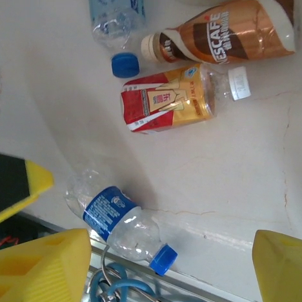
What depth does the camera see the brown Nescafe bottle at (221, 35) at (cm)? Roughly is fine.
23

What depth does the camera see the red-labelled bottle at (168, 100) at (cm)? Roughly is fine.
25

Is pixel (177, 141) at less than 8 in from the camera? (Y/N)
N

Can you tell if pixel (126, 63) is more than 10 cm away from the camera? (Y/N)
Y

